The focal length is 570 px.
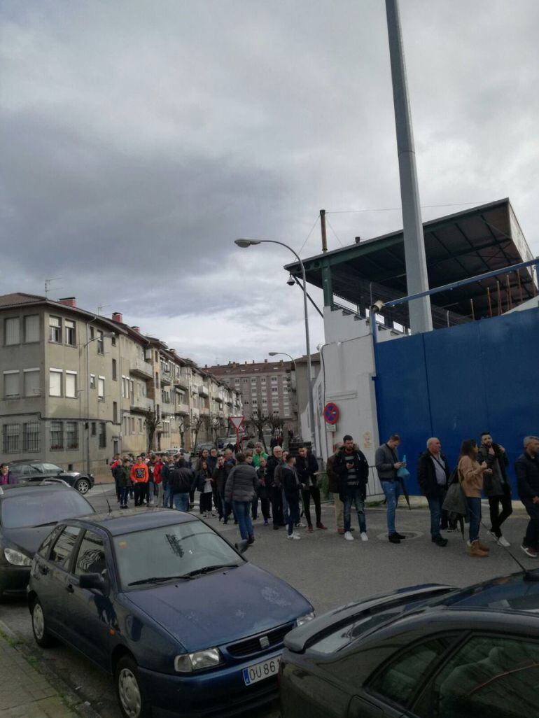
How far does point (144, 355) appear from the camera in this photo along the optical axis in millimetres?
58281

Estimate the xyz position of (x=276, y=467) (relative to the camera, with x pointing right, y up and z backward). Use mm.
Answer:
(138, -2261, -11891)

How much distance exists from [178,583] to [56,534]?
211 centimetres

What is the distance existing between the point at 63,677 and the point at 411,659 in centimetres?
416

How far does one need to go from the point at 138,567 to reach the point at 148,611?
0.71 meters

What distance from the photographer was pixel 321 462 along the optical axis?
17.4 meters

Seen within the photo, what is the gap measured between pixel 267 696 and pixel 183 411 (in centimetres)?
7057

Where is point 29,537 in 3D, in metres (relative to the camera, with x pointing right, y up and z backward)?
(-3.36, -2.51, -8.03)

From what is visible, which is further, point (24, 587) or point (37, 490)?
point (37, 490)

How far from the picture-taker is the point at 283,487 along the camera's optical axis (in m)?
11.6

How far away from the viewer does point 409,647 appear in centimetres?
239

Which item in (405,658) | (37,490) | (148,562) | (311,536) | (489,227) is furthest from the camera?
(489,227)

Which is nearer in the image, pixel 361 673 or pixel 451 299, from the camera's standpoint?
pixel 361 673

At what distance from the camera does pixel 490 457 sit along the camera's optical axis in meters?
8.96

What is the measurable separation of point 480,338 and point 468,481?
184 inches

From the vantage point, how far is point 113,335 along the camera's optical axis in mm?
43312

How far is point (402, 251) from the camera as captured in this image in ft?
86.4

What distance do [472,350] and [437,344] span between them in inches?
35.2

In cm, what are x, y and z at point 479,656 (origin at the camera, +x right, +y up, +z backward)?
(79, -112, -216)

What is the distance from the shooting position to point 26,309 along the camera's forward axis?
40.1 m

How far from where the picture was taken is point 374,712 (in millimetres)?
2373

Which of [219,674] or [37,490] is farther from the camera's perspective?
[37,490]

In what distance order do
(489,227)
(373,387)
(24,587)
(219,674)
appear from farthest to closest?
1. (489,227)
2. (373,387)
3. (24,587)
4. (219,674)
